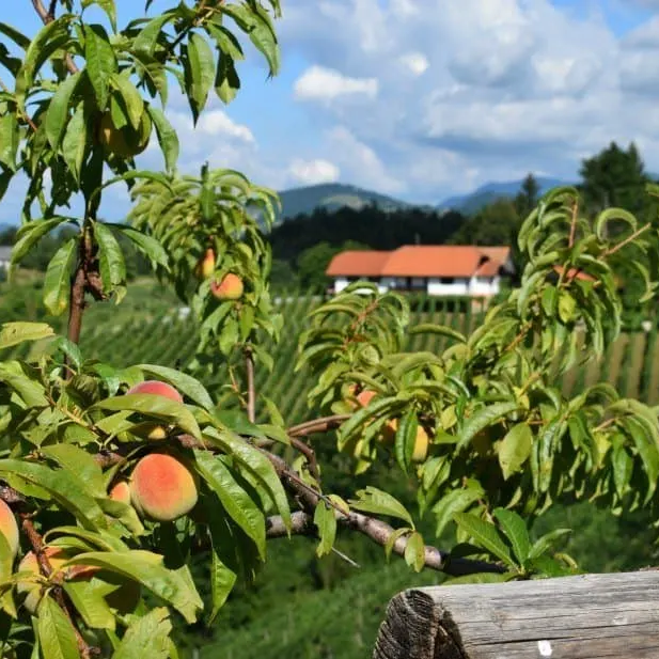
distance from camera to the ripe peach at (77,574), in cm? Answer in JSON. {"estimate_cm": 97.2}
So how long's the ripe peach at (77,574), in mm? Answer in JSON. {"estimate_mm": 87}
